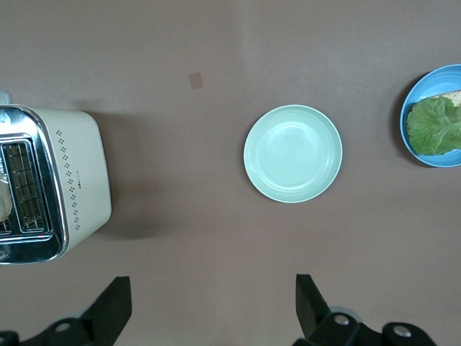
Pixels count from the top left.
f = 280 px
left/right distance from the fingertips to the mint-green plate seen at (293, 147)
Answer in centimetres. 13.5cm to the right
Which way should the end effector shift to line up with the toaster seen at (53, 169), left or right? Left
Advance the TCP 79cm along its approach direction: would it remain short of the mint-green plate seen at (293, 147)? No
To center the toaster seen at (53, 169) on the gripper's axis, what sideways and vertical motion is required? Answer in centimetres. 26.1cm to the left, 5.0cm up
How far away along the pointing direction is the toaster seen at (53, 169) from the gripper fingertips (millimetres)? 259mm
